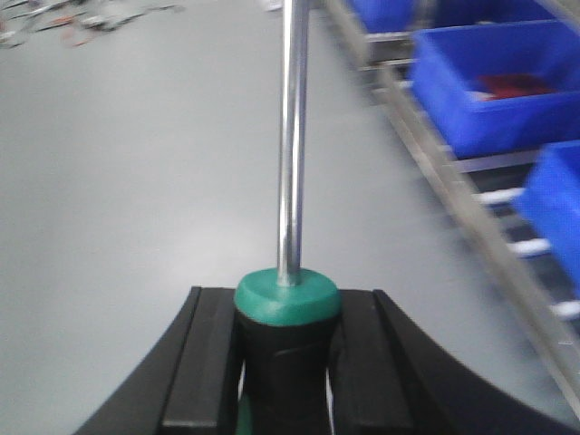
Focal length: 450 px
the spot at pixel column 138, row 164 depth estimate: 1.7 metres
larger camera distance the spot at pixel column 207, row 91 or the spot at pixel column 224, row 285: the spot at pixel column 207, row 91
camera range to the spot at pixel column 408, row 256: 1.4 metres
the spot at pixel column 246, row 335 depth estimate: 0.1 metres
d(the spot at pixel column 455, row 152, the spot at pixel column 138, row 164): 1.1 metres
